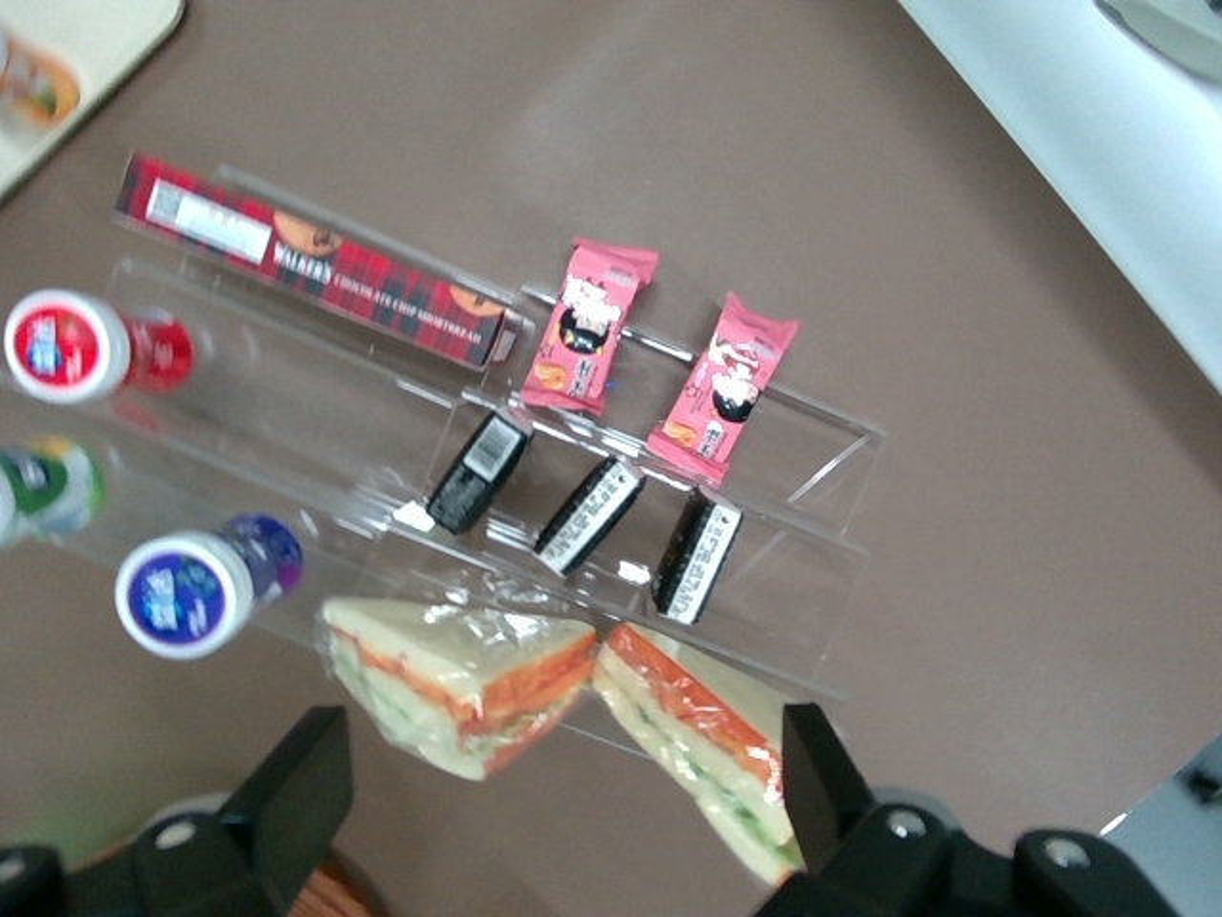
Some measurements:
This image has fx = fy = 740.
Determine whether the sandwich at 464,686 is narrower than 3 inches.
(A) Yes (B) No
B
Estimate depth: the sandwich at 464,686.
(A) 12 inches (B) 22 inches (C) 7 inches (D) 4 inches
A
